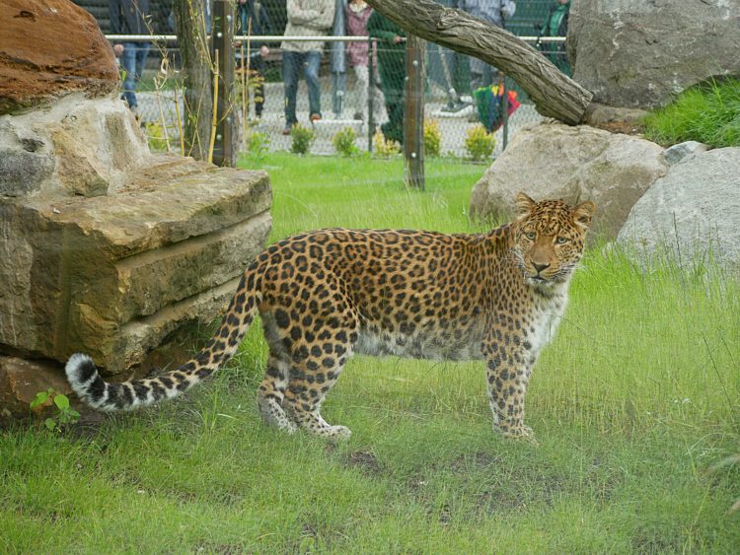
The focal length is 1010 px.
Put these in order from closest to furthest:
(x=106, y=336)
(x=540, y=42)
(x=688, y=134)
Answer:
1. (x=106, y=336)
2. (x=688, y=134)
3. (x=540, y=42)

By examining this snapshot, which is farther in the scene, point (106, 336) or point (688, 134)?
point (688, 134)

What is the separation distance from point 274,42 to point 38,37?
1363 cm

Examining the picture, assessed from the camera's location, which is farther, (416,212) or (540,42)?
(540,42)

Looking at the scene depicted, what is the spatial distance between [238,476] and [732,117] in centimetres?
594

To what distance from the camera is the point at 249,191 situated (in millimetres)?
5973

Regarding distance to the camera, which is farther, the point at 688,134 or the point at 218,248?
the point at 688,134

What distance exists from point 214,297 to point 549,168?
475cm

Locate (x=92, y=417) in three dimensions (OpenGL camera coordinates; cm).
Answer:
(-148, -75, -536)

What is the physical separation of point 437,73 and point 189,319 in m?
14.4

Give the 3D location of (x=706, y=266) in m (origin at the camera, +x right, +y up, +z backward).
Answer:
(2.41, 0.08, -7.19)

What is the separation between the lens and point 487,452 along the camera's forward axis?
517cm

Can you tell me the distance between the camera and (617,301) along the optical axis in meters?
6.73

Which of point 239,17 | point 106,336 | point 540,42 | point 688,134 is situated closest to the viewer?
point 106,336

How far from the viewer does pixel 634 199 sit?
341 inches

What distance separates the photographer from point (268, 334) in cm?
542

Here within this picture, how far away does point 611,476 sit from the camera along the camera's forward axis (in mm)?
4785

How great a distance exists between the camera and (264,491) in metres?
4.62

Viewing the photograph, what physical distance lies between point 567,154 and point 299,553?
20.3ft

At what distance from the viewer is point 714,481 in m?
4.59

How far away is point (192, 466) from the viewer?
16.0ft

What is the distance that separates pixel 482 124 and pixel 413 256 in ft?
35.4

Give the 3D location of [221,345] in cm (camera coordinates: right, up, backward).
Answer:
(-75, -35, -509)
